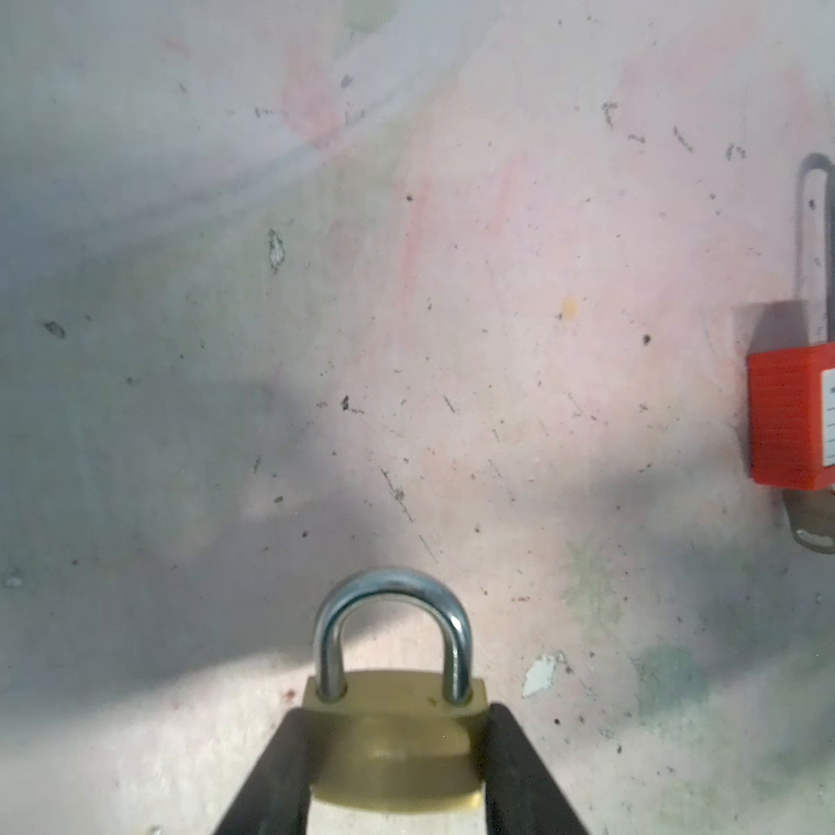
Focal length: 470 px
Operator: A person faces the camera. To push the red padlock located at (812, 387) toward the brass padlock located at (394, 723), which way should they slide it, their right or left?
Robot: Right
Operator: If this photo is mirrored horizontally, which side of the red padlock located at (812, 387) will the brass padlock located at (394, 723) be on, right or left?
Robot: Right
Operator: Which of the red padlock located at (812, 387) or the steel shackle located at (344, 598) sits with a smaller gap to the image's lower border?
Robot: The steel shackle
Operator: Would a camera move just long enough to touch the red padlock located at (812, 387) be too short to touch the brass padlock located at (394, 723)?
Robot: No
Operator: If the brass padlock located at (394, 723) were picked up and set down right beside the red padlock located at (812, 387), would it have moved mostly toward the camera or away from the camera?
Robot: Away from the camera
